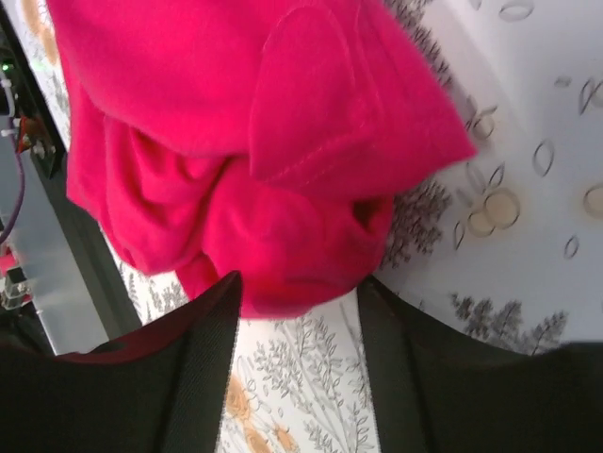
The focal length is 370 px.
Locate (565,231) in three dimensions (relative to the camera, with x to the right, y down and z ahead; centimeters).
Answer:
(7.1, 0.0, 9.9)

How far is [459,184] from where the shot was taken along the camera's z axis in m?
0.115

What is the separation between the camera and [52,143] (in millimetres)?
362

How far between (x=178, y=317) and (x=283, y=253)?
0.057 metres

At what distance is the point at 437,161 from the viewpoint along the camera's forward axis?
0.350ft

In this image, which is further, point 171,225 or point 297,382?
point 297,382

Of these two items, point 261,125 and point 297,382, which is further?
point 297,382

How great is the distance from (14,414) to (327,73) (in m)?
0.097

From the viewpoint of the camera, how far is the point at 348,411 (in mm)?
181

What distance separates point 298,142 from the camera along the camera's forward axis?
4.38 inches

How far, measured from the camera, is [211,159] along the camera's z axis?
5.67 inches

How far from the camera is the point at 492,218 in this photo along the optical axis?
11.1cm

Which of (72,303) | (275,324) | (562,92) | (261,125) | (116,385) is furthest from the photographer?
(72,303)

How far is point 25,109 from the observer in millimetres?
381

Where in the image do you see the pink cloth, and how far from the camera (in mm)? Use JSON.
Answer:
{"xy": [282, 235], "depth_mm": 142}

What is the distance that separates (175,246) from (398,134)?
0.112m

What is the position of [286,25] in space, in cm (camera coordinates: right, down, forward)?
(-0.4, -5.6, 10.1)

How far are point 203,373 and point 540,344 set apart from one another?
9.9 centimetres
